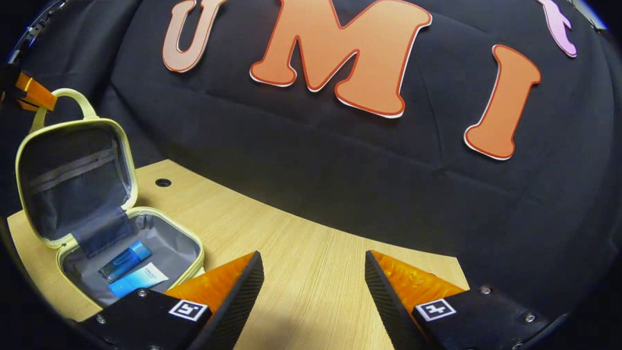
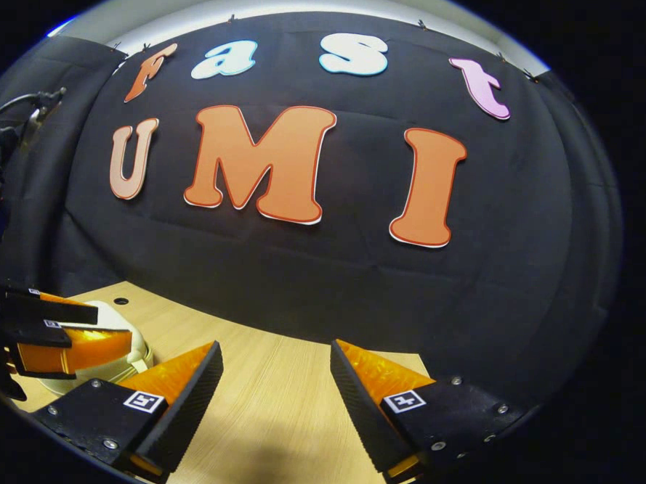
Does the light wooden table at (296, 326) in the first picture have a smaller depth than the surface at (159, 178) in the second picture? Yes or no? Yes
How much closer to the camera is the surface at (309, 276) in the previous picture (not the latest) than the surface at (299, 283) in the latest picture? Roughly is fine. 12 cm
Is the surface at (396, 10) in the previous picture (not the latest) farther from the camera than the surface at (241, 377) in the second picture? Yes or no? No
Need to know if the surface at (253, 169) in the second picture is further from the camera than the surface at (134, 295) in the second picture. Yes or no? No
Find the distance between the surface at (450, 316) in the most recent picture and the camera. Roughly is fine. 55 cm
